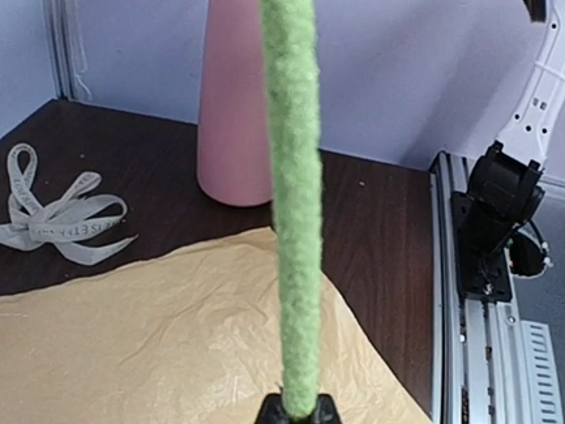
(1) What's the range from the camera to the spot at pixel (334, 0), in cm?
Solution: about 59.3 centimetres
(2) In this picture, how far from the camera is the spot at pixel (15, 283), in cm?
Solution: about 43.2 centimetres
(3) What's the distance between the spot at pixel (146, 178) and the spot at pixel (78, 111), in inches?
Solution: about 9.9 inches
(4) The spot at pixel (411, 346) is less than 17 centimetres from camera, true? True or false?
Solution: false
